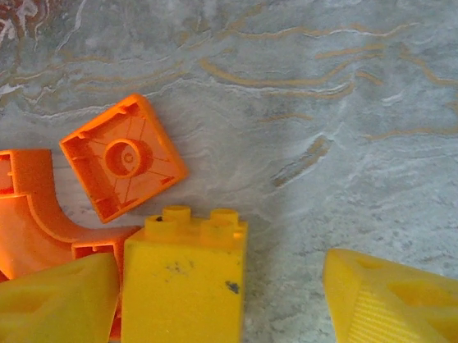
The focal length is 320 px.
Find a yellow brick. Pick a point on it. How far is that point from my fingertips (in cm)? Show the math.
Where the fingertips would meet: at (221, 267), depth ~ 9.3 cm
Yellow brick: at (185, 278), depth ~ 8.3 cm
Forward = object depth - fingertip depth = 8.3 - 9.3 = -1.0 cm
Right of the fingertips ~ -1.0 cm
Down from the fingertips ~ -0.1 cm
Total distance = sqrt(forward**2 + right**2 + down**2) = sqrt((-1.0)**2 + (-1.0)**2 + (-0.1)**2) = 1.4 cm
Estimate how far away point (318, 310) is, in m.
0.108
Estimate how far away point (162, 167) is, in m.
0.107
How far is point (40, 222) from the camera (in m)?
0.107
